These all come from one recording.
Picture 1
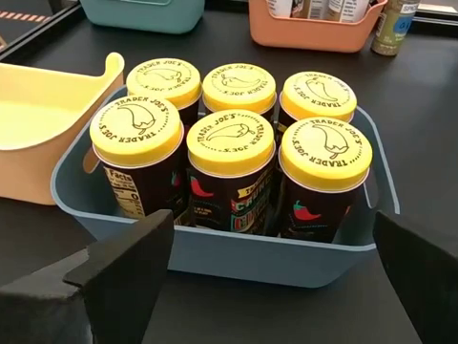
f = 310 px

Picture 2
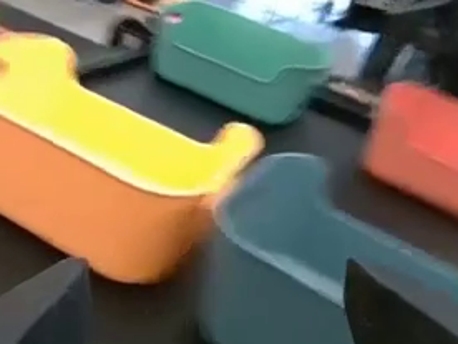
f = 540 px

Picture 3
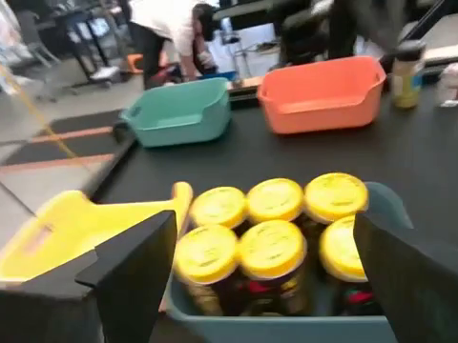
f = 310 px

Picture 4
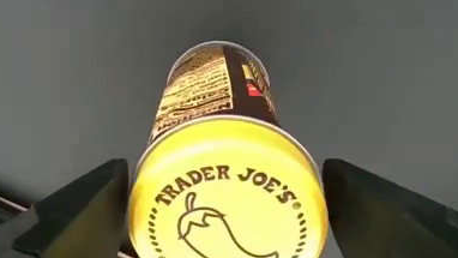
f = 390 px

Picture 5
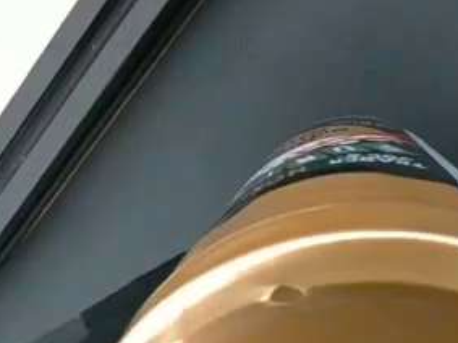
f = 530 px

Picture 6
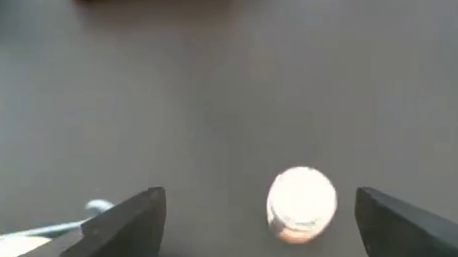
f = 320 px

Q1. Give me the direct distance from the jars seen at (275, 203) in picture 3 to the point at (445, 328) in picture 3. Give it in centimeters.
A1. The jars seen at (275, 203) in picture 3 and the point at (445, 328) in picture 3 sit about 20.3 cm from each other.

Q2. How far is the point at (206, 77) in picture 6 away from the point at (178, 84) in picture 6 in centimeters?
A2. The distance from the point at (206, 77) in picture 6 to the point at (178, 84) in picture 6 is 2.6 cm.

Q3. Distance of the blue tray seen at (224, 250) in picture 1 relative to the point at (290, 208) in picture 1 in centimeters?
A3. The actual distance between the point at (290, 208) in picture 1 and the blue tray seen at (224, 250) in picture 1 is close to 4.6 cm.

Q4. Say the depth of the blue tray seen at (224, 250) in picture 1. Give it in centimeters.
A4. From the lens, the blue tray seen at (224, 250) in picture 1 is about 18.0 cm away.

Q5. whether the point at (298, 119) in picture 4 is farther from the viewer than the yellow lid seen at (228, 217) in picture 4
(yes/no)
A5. yes

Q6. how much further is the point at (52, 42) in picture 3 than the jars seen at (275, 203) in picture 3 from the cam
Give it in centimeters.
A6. Along the optical axis, the point at (52, 42) in picture 3 lies beyond the jars seen at (275, 203) in picture 3 by 373.1 cm.

